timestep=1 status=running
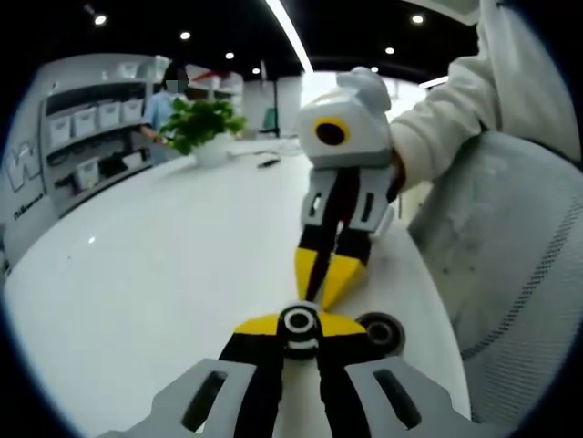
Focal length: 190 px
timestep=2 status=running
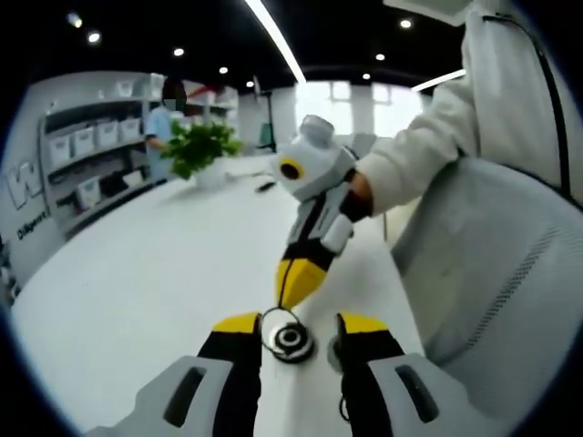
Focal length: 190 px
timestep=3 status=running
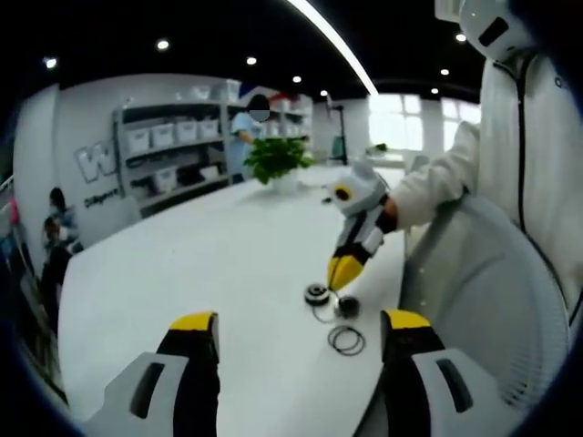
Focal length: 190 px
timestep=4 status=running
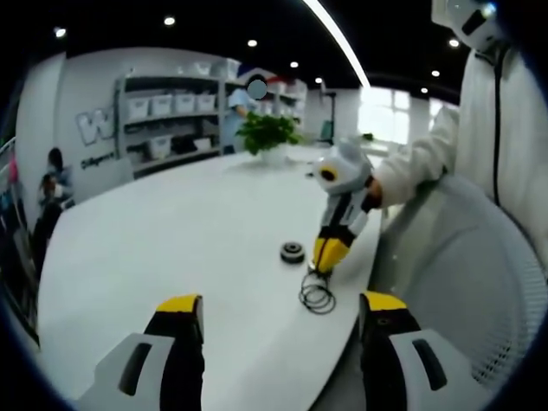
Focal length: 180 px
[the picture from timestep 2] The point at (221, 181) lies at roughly 78.3 cm from the camera.
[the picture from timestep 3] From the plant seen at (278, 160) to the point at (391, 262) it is 70.6 cm.
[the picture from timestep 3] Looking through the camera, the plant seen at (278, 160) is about 89.4 cm away.
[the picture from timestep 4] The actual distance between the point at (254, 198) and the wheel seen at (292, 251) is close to 29.8 cm.
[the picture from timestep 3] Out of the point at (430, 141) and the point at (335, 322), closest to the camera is the point at (335, 322).
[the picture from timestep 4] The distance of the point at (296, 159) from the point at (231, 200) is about 76.3 cm.
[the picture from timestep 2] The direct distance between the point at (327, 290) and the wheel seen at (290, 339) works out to 9.4 cm.
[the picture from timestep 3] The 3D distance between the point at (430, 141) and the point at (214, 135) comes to 464.6 cm.
